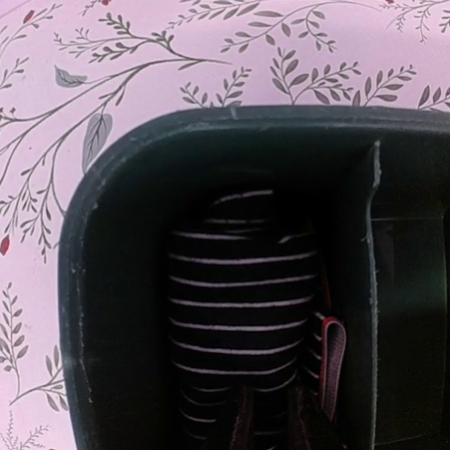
[INFO] the striped cloth at (242,257) horizontal offset from tool tip: 0.8 cm to the left
[INFO] axial distance tip to the striped cloth at (242,257): 2.0 cm
[INFO] gripper-frame up/down to the striped cloth at (242,257): 3.8 cm up
